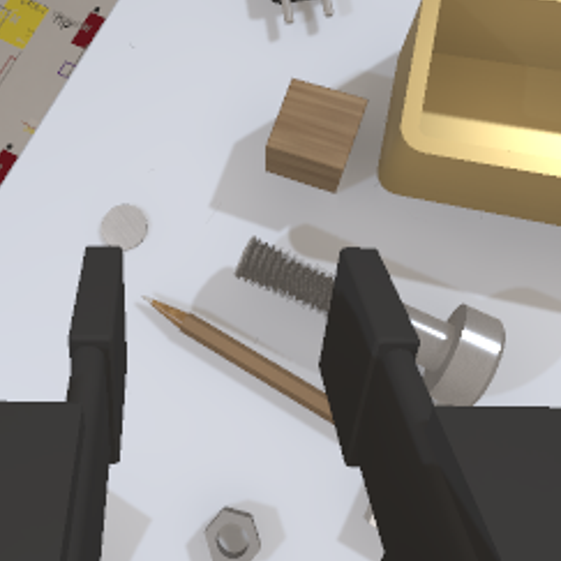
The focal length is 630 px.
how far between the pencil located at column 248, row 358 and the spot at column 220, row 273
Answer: 4.1 cm.
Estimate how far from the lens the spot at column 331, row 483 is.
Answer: 27.3 cm.
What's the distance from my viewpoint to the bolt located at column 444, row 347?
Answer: 25.5 cm.
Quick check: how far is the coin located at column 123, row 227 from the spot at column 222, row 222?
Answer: 4.6 cm.
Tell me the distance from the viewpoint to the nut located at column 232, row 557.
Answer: 25.9 cm.
